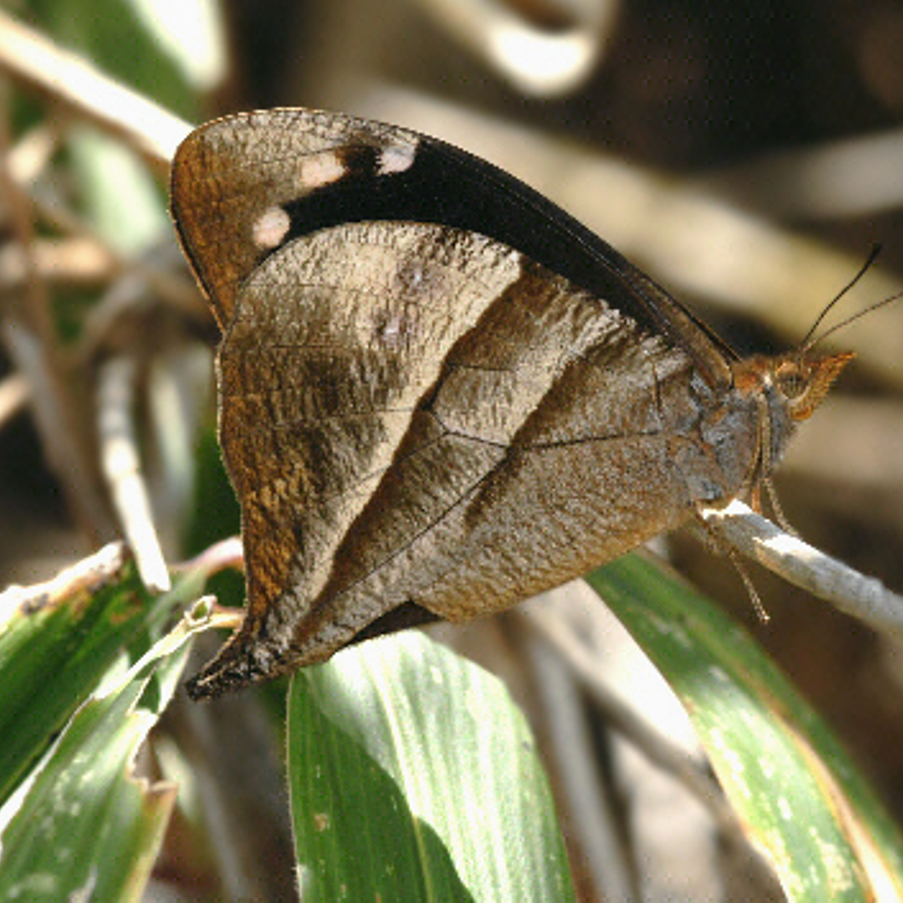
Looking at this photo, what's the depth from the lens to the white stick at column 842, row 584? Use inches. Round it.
3
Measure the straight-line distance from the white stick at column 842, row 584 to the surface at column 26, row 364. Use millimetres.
73
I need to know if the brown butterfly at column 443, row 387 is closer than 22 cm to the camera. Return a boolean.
True
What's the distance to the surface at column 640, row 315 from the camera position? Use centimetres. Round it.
11
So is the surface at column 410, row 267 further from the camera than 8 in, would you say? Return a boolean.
False
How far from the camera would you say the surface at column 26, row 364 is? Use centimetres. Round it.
13
